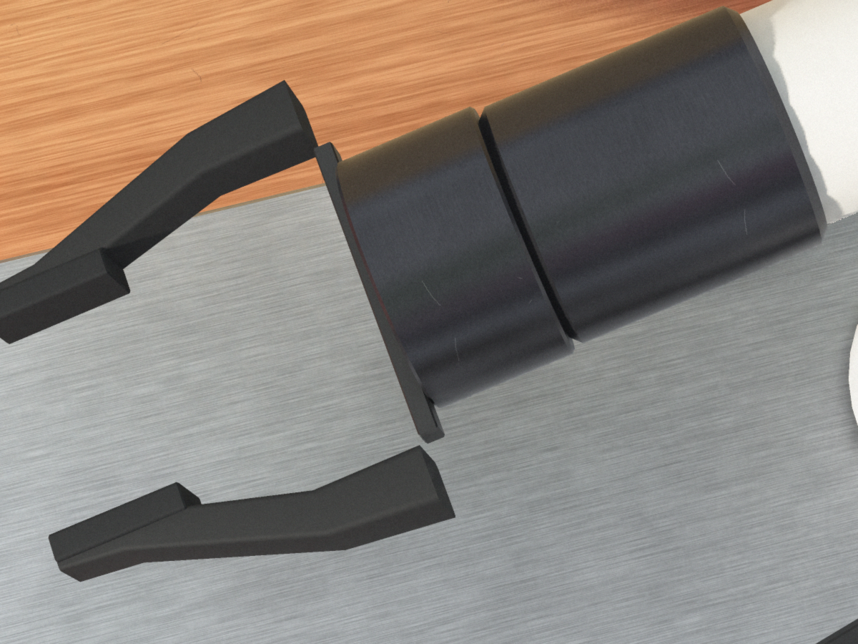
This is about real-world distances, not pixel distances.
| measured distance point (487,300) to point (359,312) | 16.3 centimeters. |
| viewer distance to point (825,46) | 67.1 centimeters. |
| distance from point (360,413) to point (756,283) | 14.0 centimeters. |
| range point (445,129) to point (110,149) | 59.3 centimeters. |
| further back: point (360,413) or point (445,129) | Point (360,413). |
